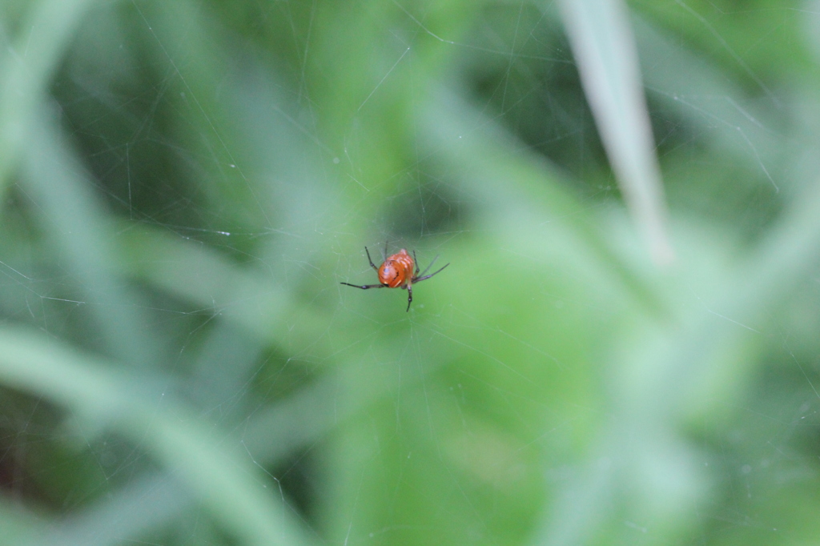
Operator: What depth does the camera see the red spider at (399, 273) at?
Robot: about 7.5 centimeters
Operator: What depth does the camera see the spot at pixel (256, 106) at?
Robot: about 7.4 centimeters
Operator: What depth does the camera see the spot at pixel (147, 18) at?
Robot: about 7.1 centimeters
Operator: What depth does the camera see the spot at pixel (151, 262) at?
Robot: about 7.1 centimeters
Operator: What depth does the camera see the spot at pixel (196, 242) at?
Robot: about 7.1 centimeters
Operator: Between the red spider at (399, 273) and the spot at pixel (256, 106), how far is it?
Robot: about 2.3 centimeters
